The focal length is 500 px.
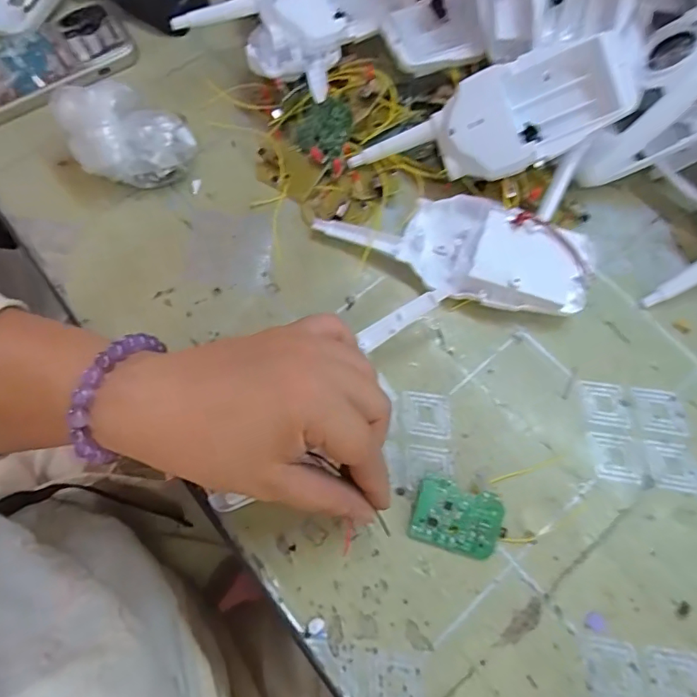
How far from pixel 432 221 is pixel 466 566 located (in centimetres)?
20.2

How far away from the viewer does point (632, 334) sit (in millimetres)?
296

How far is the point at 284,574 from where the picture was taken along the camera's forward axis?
25.0cm

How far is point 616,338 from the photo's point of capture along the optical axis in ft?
0.974

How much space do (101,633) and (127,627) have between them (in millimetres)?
14

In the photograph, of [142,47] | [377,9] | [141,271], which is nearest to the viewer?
[141,271]

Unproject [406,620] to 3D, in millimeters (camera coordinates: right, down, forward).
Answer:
(28, 131, 241)

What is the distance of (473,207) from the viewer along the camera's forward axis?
313 millimetres

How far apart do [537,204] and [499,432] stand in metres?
0.146

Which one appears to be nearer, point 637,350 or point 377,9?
point 637,350

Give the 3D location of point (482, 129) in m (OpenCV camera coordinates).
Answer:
(0.080, -0.132, 0.300)

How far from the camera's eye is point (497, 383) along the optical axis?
28.8cm

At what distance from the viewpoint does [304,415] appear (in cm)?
19.3

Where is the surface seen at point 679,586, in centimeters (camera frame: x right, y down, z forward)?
(16.1, 11.6, 24.3)

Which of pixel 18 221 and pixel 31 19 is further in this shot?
pixel 31 19

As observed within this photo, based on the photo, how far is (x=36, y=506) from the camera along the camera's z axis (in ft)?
1.086

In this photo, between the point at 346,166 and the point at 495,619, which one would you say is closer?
the point at 495,619

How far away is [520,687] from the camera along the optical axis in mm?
229

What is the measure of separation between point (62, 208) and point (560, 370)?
343 mm

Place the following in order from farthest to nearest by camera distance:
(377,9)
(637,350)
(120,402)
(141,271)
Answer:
(377,9)
(141,271)
(637,350)
(120,402)

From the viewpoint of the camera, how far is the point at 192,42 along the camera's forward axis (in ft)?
1.320

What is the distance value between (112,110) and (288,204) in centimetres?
12.7
